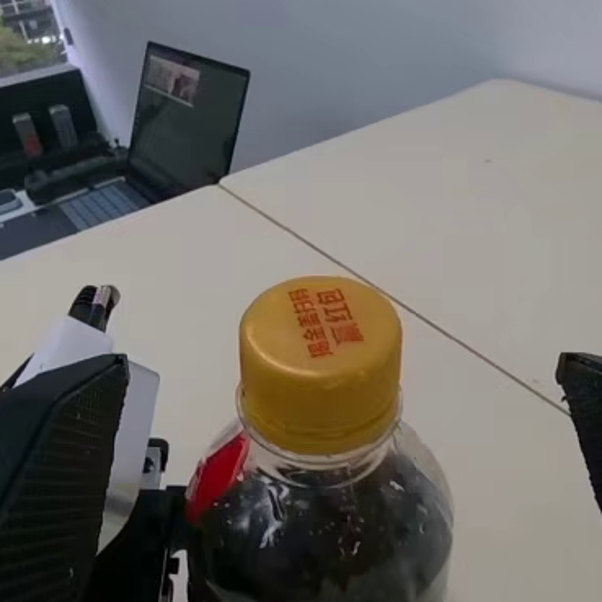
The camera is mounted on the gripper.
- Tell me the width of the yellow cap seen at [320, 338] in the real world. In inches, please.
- 1.0 in
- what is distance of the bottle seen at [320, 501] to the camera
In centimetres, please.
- 12.8 cm
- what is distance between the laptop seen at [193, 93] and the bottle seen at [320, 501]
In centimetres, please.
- 87.8 cm
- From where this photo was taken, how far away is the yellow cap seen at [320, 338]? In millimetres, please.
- 107 mm
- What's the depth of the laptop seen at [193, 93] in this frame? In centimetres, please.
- 92.0 cm
